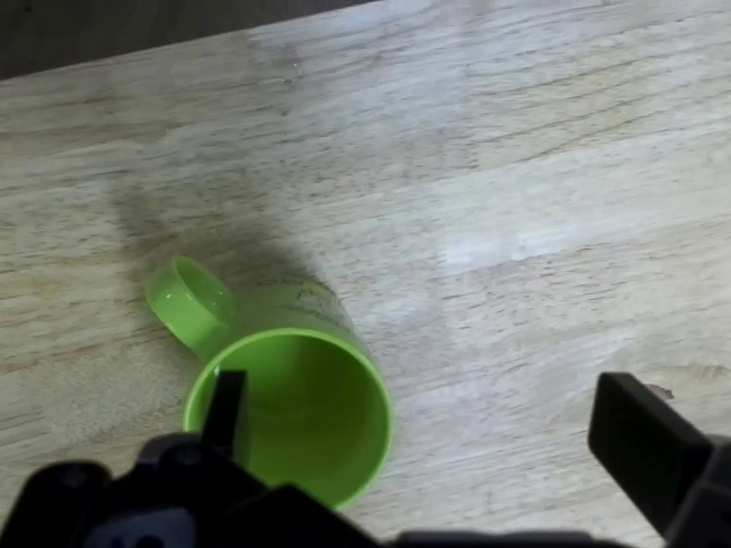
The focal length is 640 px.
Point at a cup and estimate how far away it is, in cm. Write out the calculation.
Pixel: (271, 333)
Endpoints: (147, 285), (389, 447)
Size in the image = √((389 − 147)² + (447 − 285)²) = 291 px
True size ≈ 12.0 cm
Distance from the camera = focal length × true size / size in the image = 640 × 12.0 / 291 = 26.4 cm
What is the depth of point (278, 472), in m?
0.294
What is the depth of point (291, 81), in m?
0.308
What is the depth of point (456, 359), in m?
0.357
